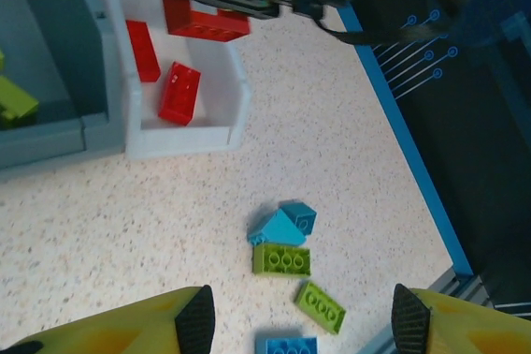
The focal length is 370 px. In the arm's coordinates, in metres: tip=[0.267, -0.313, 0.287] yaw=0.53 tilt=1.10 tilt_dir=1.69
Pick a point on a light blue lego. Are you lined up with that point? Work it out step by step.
Light blue lego: pixel (297, 211)
Where the gripper would land, going straight down: (91, 341)
Offset right in the image: about 0.180 m
Offset up in the image: about 0.147 m
Image right, in the arm's axes = (cos(yaw), sin(yaw)) = (cos(0.53), sin(0.53)) = (0.863, 0.506)
Image up, in the arm's axes = (-sin(yaw), cos(yaw)) = (-0.506, 0.863)
Move = offset right * image right + offset up * image up = 0.180 * (0.863, 0.506) + 0.147 * (-0.506, 0.863) = (0.081, 0.218) m
Goal = tip + move = (0.267, -0.313) + (0.081, 0.218) = (0.348, -0.095) m
Distance to move = sqrt(0.081^2 + 0.218^2) = 0.233 m
Lined up (within 0.02 m)? 0.233 >= 0.02, so no
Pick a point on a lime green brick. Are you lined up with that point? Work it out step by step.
Lime green brick: pixel (312, 300)
Where the gripper would land, going straight down: (91, 341)
Offset right in the image: about 0.216 m
Offset up in the image: about 0.053 m
Image right, in the arm's axes = (cos(yaw), sin(yaw)) = (cos(0.53), sin(0.53)) = (0.863, 0.506)
Image up, in the arm's axes = (-sin(yaw), cos(yaw)) = (-0.506, 0.863)
Move = offset right * image right + offset up * image up = 0.216 * (0.863, 0.506) + 0.053 * (-0.506, 0.863) = (0.160, 0.155) m
Goal = tip + move = (0.267, -0.313) + (0.160, 0.155) = (0.427, -0.158) m
Distance to move = sqrt(0.160^2 + 0.155^2) = 0.223 m
Lined up (within 0.02 m)? 0.223 >= 0.02, so no
